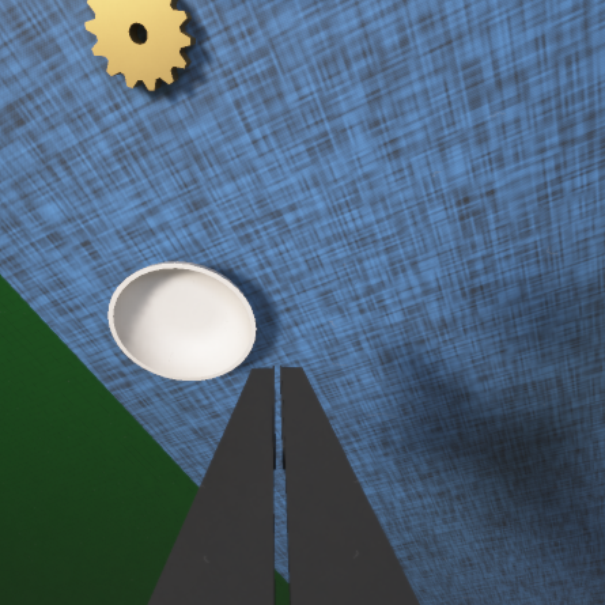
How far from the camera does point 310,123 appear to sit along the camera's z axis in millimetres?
210

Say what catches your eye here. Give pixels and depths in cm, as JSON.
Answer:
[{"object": "bowl", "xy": [182, 321], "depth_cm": 27.3}, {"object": "gear", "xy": [124, 27], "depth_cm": 17.0}]

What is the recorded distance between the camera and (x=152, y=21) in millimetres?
170

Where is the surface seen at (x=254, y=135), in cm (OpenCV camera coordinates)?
(-2.6, -9.0, 21.2)

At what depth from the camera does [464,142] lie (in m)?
0.220

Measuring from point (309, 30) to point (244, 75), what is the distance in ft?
0.122

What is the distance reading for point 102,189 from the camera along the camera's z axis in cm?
22.3

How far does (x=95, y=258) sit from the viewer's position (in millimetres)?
248

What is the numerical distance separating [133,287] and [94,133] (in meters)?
0.089

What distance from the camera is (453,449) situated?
36.8 cm

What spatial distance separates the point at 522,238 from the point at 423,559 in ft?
1.283

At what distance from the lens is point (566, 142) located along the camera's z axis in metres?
0.223

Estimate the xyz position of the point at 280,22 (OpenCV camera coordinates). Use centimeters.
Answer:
(-1.1, -13.2, 18.4)

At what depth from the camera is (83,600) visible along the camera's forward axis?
2.018 metres

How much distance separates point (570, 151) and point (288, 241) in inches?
6.39
